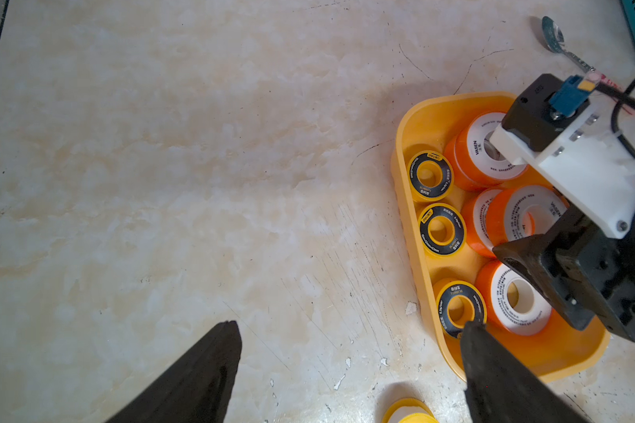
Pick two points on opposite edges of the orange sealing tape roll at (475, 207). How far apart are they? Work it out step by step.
True size ≈ 5.8 cm
Opposite edges: (476, 251), (482, 192)
Size in pixels = sqrt((482 - 476)^2 + (251 - 192)^2) = 59 px
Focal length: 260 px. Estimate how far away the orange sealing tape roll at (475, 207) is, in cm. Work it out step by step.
Distance from the camera = focal length * true size / size in pixels = 260 * 5.8 / 59 = 25.6 cm
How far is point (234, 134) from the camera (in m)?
0.297
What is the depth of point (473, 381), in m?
0.086
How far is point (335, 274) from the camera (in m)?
0.274
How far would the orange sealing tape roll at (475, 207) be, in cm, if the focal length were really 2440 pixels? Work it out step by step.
Distance from the camera = focal length * true size / size in pixels = 2440 * 5.8 / 59 = 239.9 cm
